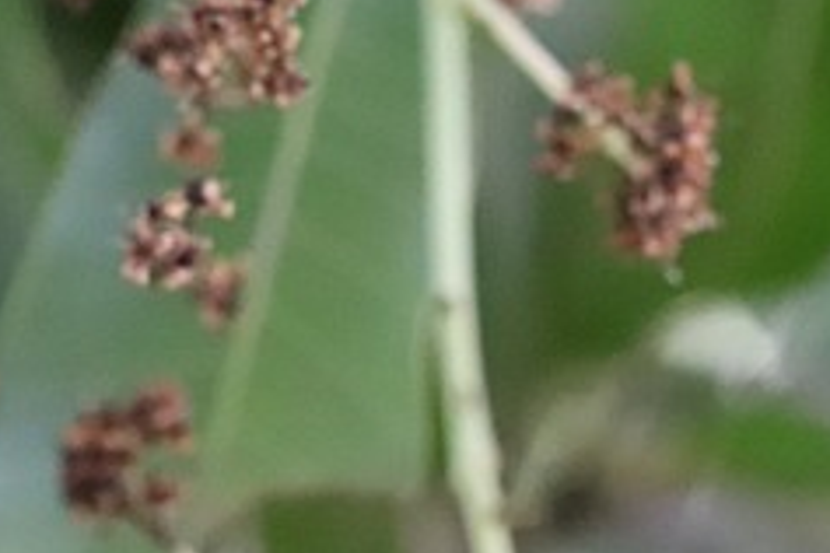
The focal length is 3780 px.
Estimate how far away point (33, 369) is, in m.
0.380
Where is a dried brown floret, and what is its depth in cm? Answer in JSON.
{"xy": [639, 155], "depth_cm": 34.9}
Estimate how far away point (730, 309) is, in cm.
49.6
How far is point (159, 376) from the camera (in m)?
0.382
